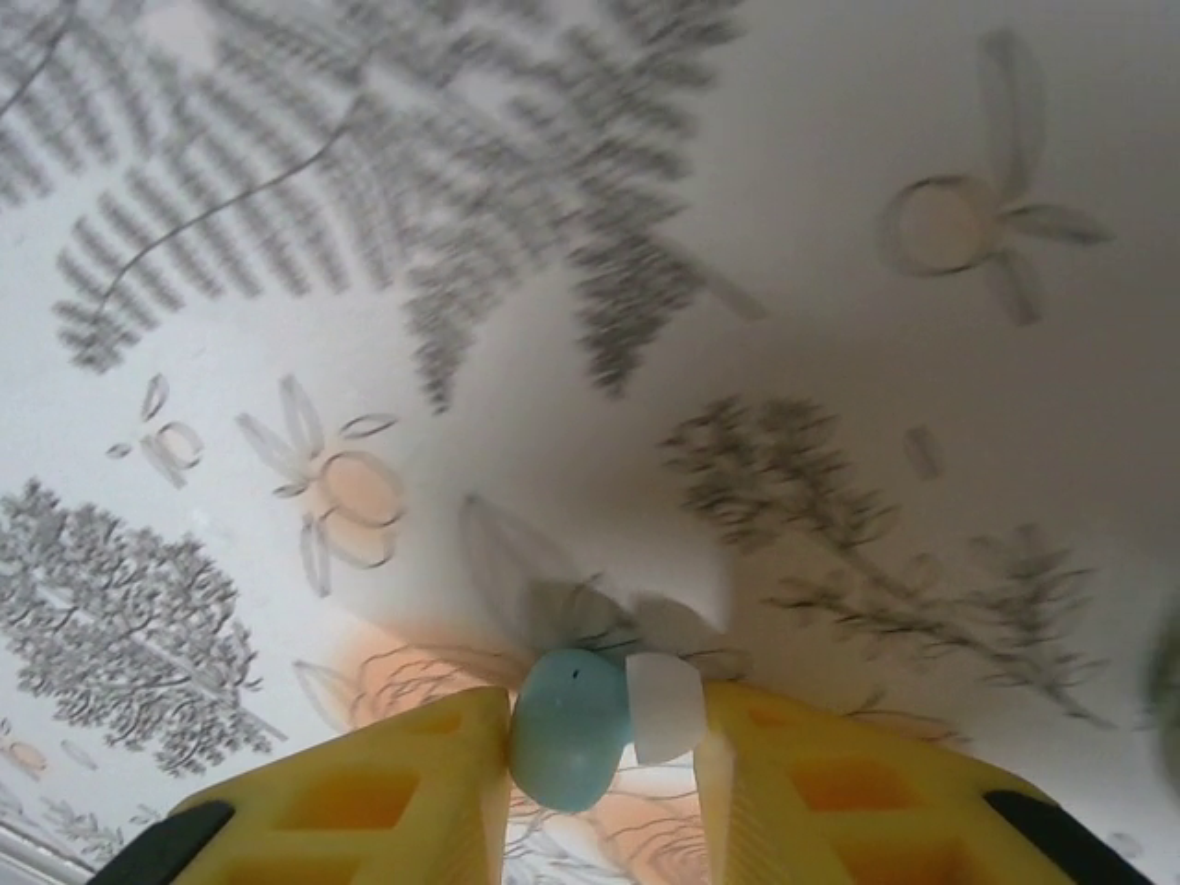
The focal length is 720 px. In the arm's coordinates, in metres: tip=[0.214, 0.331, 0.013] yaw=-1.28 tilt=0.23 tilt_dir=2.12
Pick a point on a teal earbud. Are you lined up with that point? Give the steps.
Teal earbud: pixel (568, 729)
Where the gripper would land: (604, 716)
Error right in the picture ≈ -0.003 m
Error up in the picture ≈ 0.005 m
Picture right, in the arm's axes = (cos(yaw), sin(yaw)) = (cos(-1.28), sin(-1.28)) = (0.287, -0.958)
Picture up, in the arm's axes = (-sin(yaw), cos(yaw)) = (0.958, 0.287)
Move = error right × picture right + error up × picture up = -0.003 × (0.287, -0.958) + 0.005 × (0.958, 0.287) = (0.004, 0.004) m
Target = tip + move = (0.214, 0.331) + (0.004, 0.004) = (0.218, 0.335) m
Distance to move = √(0.004² + 0.004²) = 0.006 m
Lined up (within 0.02 m)? 0.006 < 0.02, so yes
